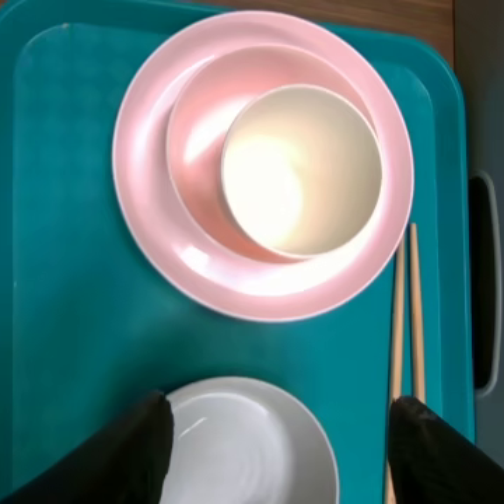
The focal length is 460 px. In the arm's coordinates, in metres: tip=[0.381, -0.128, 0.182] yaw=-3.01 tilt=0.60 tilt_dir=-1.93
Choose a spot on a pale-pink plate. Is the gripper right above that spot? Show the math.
Pale-pink plate: at (251, 289)
Spot straight below the gripper: (184, 329)
Offset right in the picture ≈ 0.038 m
Offset up in the picture ≈ 0.024 m
Picture right, in the arm's axes = (cos(yaw), sin(yaw)) = (cos(-3.01), sin(-3.01)) = (-0.991, -0.131)
Picture up, in the arm's axes = (-sin(yaw), cos(yaw)) = (0.131, -0.991)
Move = offset right · picture right + offset up · picture up = 0.038 · (-0.991, -0.131) + 0.024 · (0.131, -0.991) = (-0.035, -0.029) m
New position = tip + move = (0.381, -0.128) + (-0.035, -0.029) = (0.346, -0.157) m
Length of the move = √((-0.035)² + (-0.029)²) = 0.045 m
Lined up (within 0.02 m)? 0.045 ≥ 0.02, so no
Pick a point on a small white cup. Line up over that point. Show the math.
Small white cup: at (298, 223)
Spot straight below the gripper: (184, 329)
Offset right in the picture ≈ 0.066 m
Offset up in the picture ≈ 0.065 m
Picture right, in the arm's axes = (cos(yaw), sin(yaw)) = (cos(-3.01), sin(-3.01)) = (-0.991, -0.131)
Picture up, in the arm's axes = (-sin(yaw), cos(yaw)) = (0.131, -0.991)
Move = offset right · picture right + offset up · picture up = 0.066 · (-0.991, -0.131) + 0.065 · (0.131, -0.991) = (-0.057, -0.073) m
New position = tip + move = (0.381, -0.128) + (-0.057, -0.073) = (0.324, -0.201) m
Length of the move = √((-0.057)² + (-0.073)²) = 0.093 m
Lined up to begin with (within 0.02 m)? 0.093 ≥ 0.02, so no
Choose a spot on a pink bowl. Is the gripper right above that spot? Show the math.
Pink bowl: at (258, 69)
Spot straight below the gripper: (184, 329)
Offset right in the picture ≈ 0.032 m
Offset up in the picture ≈ 0.146 m
Picture right, in the arm's axes = (cos(yaw), sin(yaw)) = (cos(-3.01), sin(-3.01)) = (-0.991, -0.131)
Picture up, in the arm's axes = (-sin(yaw), cos(yaw)) = (0.131, -0.991)
Move = offset right · picture right + offset up · picture up = 0.032 · (-0.991, -0.131) + 0.146 · (0.131, -0.991) = (-0.013, -0.149) m
New position = tip + move = (0.381, -0.128) + (-0.013, -0.149) = (0.368, -0.277) m
Length of the move = √((-0.013)² + (-0.149)²) = 0.150 m
Lined up (within 0.02 m)? 0.150 ≥ 0.02, so no
